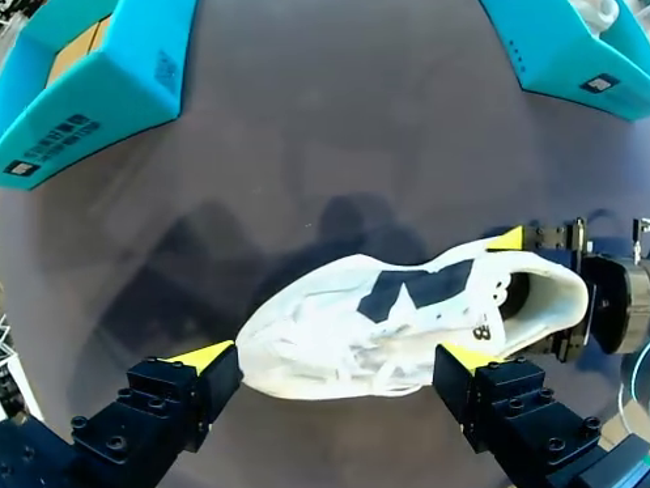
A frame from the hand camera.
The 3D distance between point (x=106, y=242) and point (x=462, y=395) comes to 36.0 centimetres.
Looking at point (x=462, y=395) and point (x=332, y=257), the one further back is point (x=332, y=257).
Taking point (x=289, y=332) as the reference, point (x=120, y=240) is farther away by 6.8 centimetres.
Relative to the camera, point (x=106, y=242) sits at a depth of 25.5 centimetres.
